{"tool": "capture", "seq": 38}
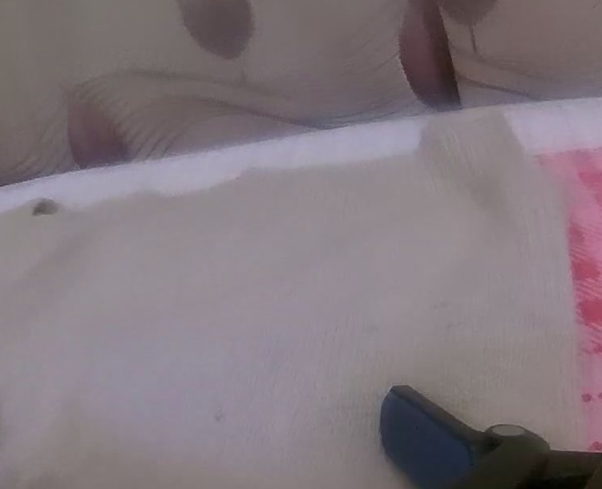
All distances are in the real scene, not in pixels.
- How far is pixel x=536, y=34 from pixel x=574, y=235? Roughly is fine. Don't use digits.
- One hundred sixty-three millimetres
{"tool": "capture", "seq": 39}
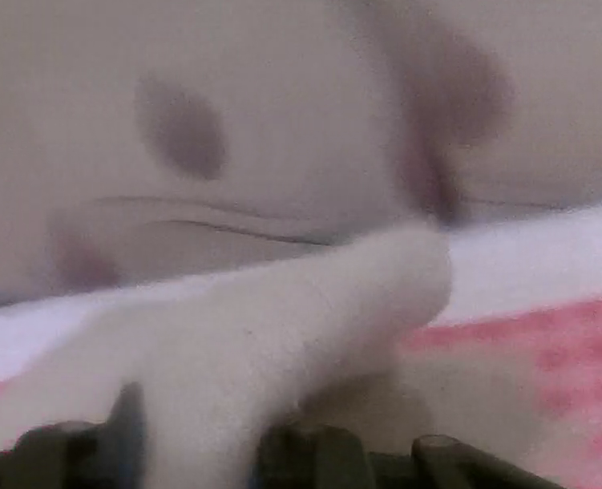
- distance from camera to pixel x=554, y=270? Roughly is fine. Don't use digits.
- Three hundred one millimetres
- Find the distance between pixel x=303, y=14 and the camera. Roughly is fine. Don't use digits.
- Three hundred ten millimetres
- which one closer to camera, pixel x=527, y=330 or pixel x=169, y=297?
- Pixel x=527, y=330
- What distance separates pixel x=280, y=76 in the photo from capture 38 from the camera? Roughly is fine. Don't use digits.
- Four hundred sixteen millimetres
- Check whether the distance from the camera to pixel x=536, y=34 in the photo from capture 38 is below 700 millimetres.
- Yes
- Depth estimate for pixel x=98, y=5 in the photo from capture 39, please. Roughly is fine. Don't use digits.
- Three hundred twenty-one millimetres
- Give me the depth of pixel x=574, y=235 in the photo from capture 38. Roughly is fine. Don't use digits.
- Two hundred thirty-six millimetres
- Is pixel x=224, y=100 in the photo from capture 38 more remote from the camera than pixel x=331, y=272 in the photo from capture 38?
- Yes
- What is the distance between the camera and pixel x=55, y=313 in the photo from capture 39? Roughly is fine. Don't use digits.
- Four hundred fifty millimetres
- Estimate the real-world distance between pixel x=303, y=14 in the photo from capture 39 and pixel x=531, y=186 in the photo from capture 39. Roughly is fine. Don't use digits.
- One hundred fifty-seven millimetres
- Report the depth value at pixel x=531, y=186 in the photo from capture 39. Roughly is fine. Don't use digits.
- Three hundred twenty millimetres
